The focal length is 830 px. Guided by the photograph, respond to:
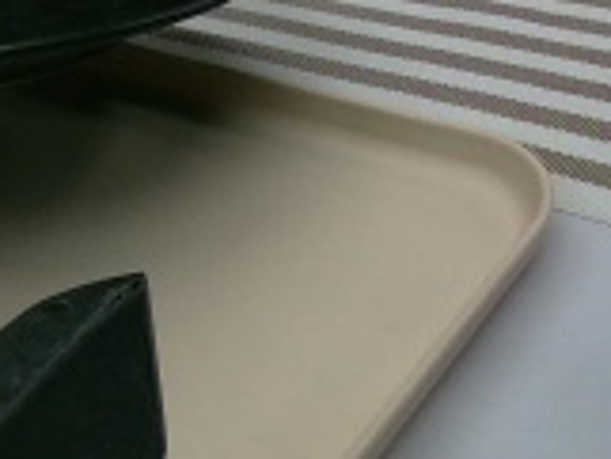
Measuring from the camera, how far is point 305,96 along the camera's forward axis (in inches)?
10.64

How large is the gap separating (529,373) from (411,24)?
187 millimetres

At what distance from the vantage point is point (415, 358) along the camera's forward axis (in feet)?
0.608

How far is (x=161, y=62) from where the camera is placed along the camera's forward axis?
0.306 m

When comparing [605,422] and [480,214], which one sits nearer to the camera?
[605,422]

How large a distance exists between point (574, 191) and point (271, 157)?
0.093m

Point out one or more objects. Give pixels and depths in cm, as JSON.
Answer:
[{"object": "tray", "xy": [278, 252], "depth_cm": 22.3}]

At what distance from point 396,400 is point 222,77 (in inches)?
6.29

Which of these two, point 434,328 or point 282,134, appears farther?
point 282,134

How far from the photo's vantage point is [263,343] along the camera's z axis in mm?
198

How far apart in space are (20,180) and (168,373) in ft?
0.351

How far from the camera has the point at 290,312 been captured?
20.4cm

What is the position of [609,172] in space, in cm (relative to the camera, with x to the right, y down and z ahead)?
(8.8, -1.7, 23.0)

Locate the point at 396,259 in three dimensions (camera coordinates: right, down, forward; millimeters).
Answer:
(24, 8, 213)

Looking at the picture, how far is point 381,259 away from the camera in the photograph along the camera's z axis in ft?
0.701

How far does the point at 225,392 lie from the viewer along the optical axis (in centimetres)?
18.8

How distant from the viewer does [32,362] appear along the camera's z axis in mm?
77

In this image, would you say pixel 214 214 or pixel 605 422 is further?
pixel 214 214
